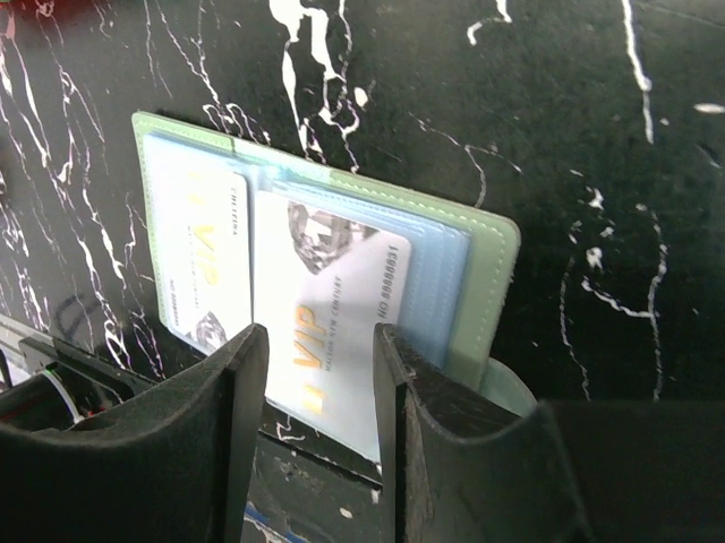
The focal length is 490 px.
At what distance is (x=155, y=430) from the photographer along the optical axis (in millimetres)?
65

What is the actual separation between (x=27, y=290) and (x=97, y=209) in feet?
0.613

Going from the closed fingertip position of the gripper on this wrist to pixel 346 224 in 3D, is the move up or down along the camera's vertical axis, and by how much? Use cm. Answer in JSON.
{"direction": "up", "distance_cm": 3.3}

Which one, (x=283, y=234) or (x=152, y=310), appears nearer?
(x=283, y=234)

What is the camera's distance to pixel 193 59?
0.169 meters

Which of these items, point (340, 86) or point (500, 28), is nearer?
point (500, 28)

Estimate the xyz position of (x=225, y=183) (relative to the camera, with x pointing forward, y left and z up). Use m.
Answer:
(0.170, 0.048, 0.031)

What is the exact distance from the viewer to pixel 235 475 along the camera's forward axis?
10.5cm

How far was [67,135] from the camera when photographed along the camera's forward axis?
0.806ft

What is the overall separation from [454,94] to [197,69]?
0.099 m

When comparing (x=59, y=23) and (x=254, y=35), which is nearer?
(x=254, y=35)

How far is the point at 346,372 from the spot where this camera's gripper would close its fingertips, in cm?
2.8

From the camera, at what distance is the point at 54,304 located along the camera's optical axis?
35.5cm

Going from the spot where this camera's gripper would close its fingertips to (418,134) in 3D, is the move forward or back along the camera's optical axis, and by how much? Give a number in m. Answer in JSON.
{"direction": "back", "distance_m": 0.019}

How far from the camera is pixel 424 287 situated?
0.140m

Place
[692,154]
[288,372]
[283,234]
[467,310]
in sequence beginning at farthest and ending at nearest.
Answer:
[288,372] > [283,234] > [467,310] > [692,154]

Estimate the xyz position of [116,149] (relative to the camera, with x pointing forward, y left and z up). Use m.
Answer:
(0.222, 0.114, 0.056)

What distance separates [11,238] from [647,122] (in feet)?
1.357

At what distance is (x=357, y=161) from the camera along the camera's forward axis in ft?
0.472

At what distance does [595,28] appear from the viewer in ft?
0.323

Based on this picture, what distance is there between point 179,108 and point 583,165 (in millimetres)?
145

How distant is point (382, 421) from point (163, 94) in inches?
5.80

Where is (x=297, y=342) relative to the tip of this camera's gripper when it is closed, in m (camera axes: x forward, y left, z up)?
(0.029, 0.010, -0.007)

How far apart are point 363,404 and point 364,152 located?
86 millimetres

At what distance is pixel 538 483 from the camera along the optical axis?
0.039 m

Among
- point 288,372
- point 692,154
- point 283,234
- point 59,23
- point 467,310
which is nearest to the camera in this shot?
point 692,154

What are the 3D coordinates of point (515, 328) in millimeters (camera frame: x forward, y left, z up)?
(133, -41, -15)
